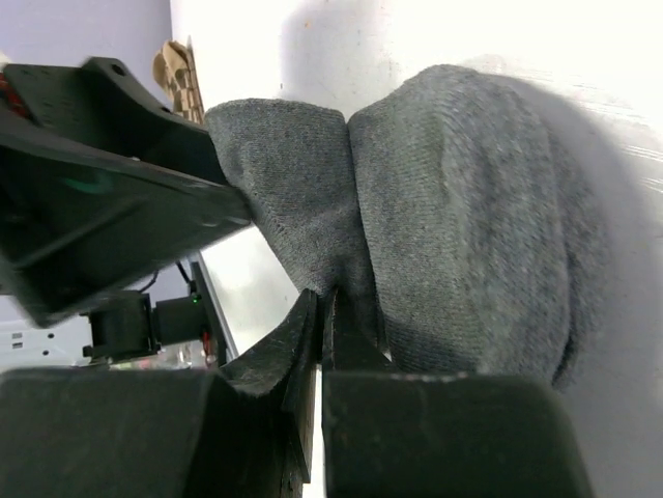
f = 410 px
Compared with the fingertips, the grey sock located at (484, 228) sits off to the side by 3.1cm right.
